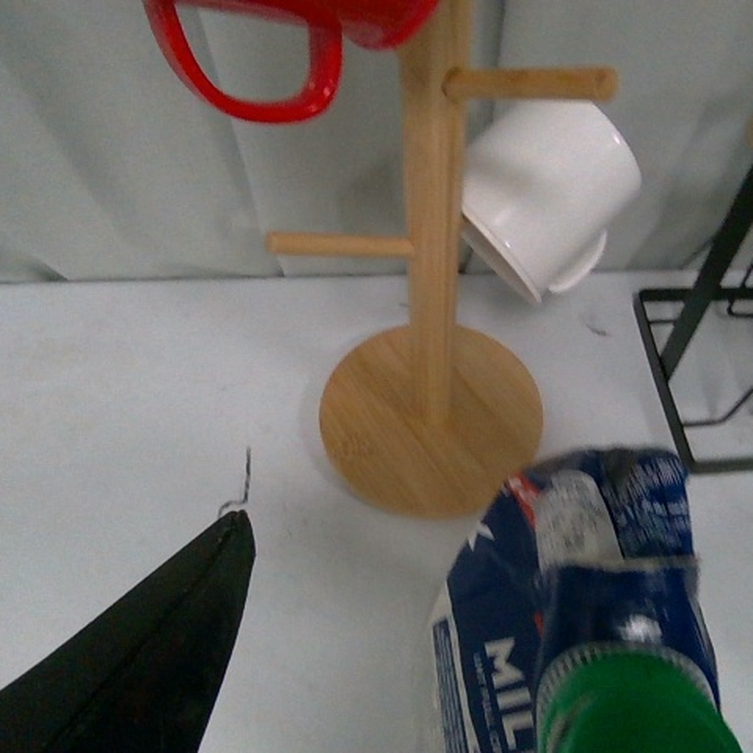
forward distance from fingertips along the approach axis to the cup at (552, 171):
173 millimetres
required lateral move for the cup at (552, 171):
right
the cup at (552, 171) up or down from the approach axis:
up
